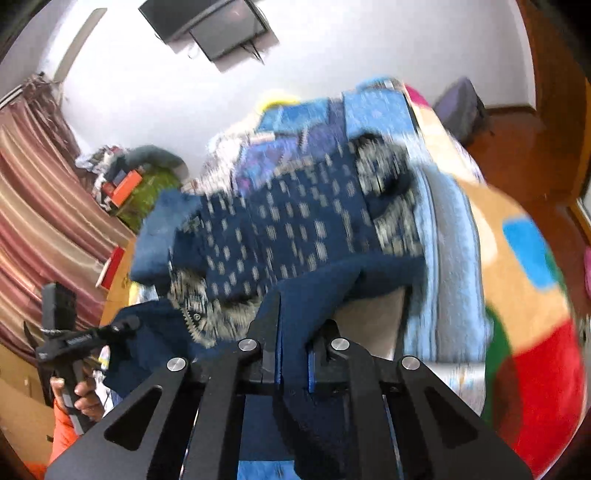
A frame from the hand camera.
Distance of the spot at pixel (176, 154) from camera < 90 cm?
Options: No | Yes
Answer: No
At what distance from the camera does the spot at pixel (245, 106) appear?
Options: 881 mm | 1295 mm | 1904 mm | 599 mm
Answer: 1295 mm
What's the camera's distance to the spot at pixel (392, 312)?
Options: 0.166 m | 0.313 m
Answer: 0.166 m
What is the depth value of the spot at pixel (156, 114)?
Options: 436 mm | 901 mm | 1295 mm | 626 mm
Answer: 1295 mm
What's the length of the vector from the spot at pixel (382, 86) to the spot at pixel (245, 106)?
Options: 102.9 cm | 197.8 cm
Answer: 102.9 cm
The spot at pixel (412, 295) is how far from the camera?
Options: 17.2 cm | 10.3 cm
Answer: 17.2 cm
